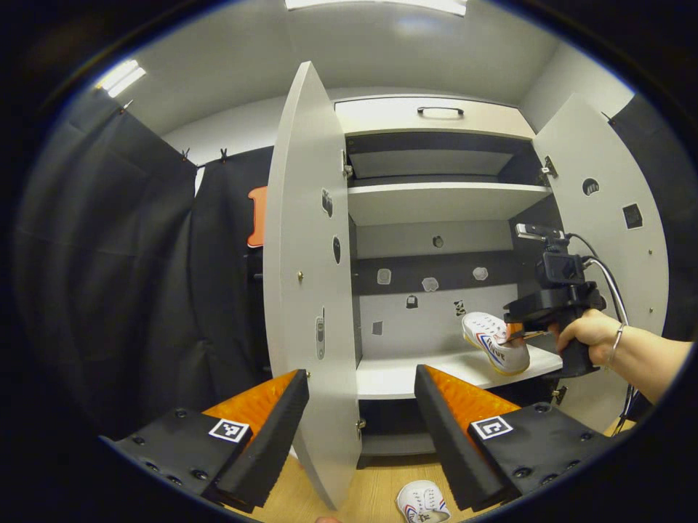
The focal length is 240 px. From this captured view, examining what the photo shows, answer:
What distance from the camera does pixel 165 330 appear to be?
63.5 centimetres

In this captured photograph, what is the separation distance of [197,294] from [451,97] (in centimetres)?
115.6

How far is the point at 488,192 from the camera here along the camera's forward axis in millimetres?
446

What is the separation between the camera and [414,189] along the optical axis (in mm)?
458

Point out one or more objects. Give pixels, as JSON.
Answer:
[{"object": "floor", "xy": [382, 484]}]

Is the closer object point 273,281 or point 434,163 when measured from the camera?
point 273,281

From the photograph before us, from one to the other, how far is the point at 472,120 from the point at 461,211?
0.292m

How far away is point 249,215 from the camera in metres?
0.914

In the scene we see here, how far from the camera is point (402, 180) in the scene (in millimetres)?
685

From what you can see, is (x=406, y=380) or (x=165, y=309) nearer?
(x=406, y=380)

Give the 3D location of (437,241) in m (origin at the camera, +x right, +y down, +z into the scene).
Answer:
(0.253, -0.066, 0.633)

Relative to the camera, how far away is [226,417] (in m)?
0.074

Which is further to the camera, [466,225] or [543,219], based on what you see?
[466,225]

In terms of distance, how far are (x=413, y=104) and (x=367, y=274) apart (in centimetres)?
56.4

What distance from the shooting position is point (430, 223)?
0.639 m

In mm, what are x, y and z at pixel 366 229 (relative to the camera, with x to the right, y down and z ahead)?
(51, -106, 663)

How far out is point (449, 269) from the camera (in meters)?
0.624

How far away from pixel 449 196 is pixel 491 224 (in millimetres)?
245
